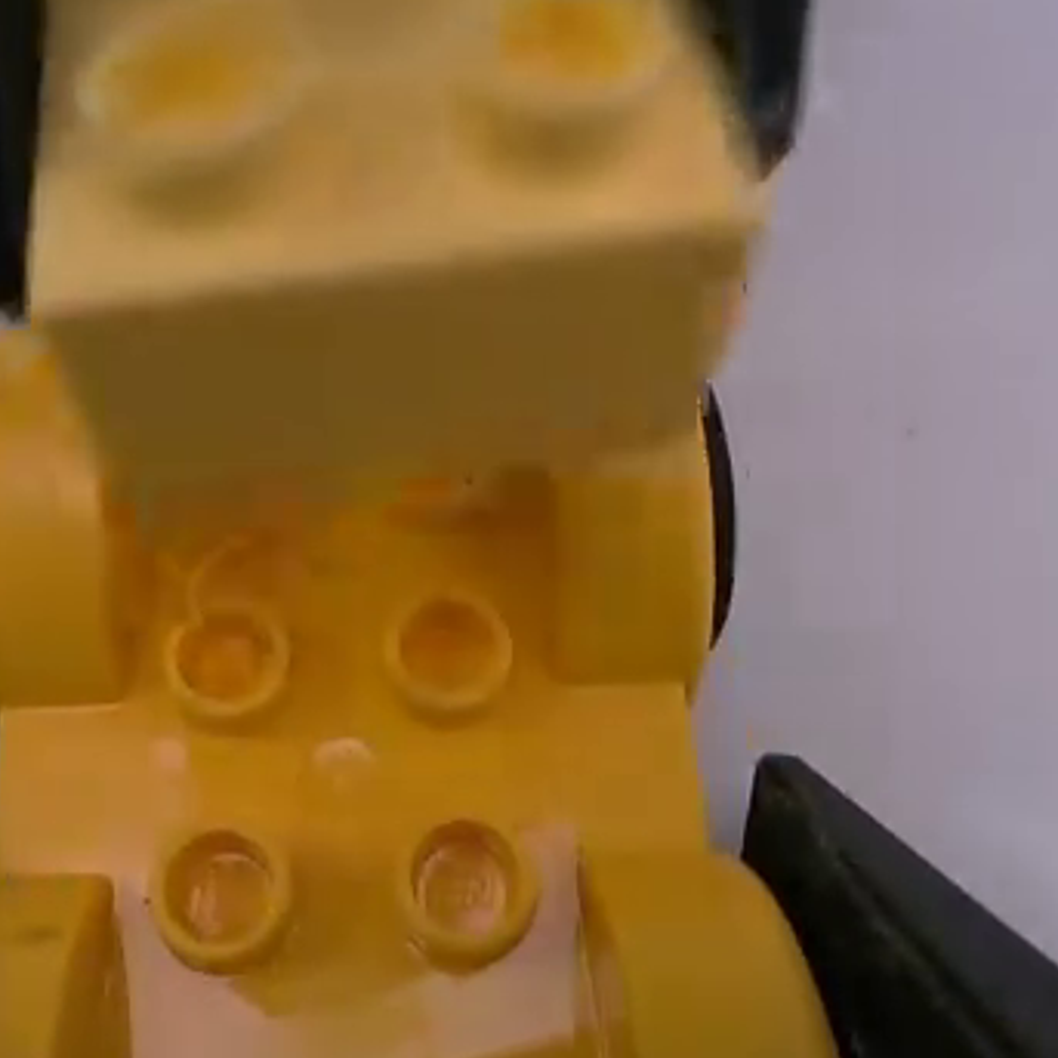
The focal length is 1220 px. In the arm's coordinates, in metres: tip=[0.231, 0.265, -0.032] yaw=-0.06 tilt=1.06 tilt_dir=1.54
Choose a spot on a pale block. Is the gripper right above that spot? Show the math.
Pale block: at (368, 229)
Spot straight below the gripper: (364, 837)
Gap right in the image: about 0.004 m
Gap up in the image: about 0.011 m
Image right, in the arm's axes = (cos(yaw), sin(yaw)) = (cos(-0.06), sin(-0.06)) = (0.998, -0.060)
Image up, in the arm's axes = (-sin(yaw), cos(yaw)) = (0.060, 0.998)
Move = gap right * image right + gap up * image up = 0.004 * (0.998, -0.060) + 0.011 * (0.060, 0.998) = (0.005, 0.011) m
Target = tip + move = (0.231, 0.265) + (0.005, 0.011) = (0.236, 0.276) m
Distance to move = sqrt(0.005^2 + 0.011^2) = 0.012 m
Lined up (within 0.02 m)? 0.012 < 0.02, so yes
